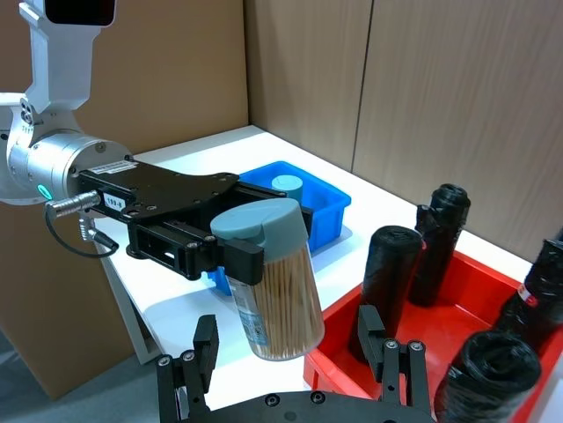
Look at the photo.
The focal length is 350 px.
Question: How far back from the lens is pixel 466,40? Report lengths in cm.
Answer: about 48.7 cm

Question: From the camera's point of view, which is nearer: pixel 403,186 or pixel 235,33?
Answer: pixel 403,186

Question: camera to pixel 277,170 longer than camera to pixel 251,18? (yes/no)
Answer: no

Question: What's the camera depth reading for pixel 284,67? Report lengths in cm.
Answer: about 80.6 cm

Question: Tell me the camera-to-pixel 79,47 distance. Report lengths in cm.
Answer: about 21.4 cm

